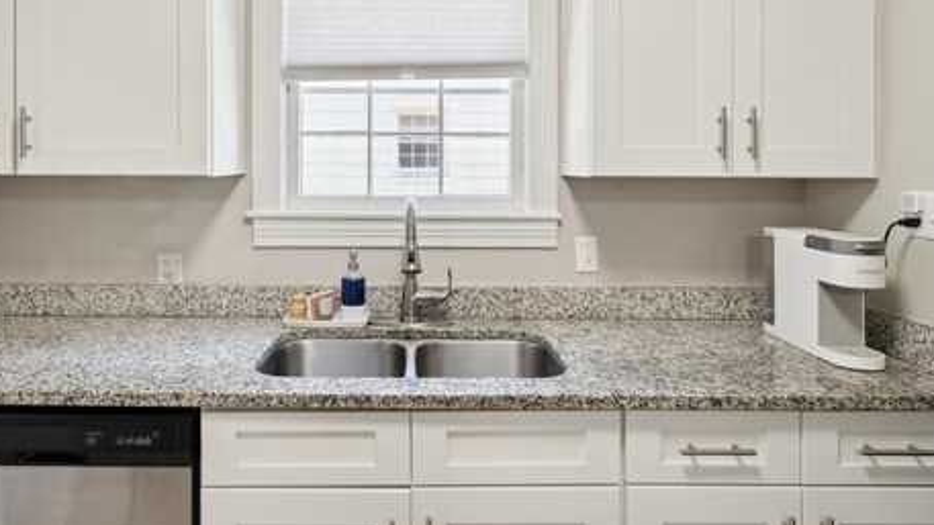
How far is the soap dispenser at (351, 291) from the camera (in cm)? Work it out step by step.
Edges: (352, 249), (353, 320)
Physical size: about 21.5 cm
Apparent size = sqrt((353 - 352)^2 + (320 - 249)^2) = 71 px
Focal length: about 720 px
Depth = focal length * physical size / apparent size = 720 * 21.5 / 71 = 218.0 cm
